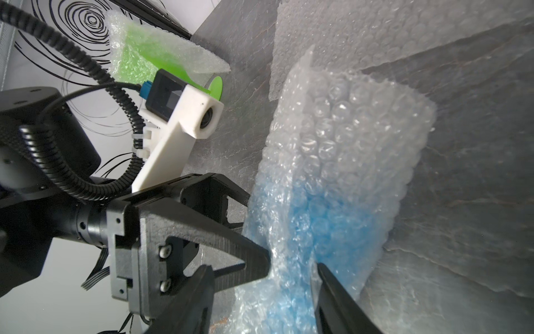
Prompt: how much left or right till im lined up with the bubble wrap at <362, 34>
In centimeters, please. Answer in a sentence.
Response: The side-to-side move that centers the gripper on the bubble wrap at <362, 34> is 9.2 centimeters right.

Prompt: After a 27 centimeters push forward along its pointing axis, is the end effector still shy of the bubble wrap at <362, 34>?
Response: no

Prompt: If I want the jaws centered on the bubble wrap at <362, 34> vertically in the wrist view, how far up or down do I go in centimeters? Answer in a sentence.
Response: Seen from the wrist camera, the bubble wrap at <362, 34> sits off the gripper axis vertically, at 11.3 centimeters up.

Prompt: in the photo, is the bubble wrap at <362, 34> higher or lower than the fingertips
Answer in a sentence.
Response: In the photo, the bubble wrap at <362, 34> appears higher than the fingertips.

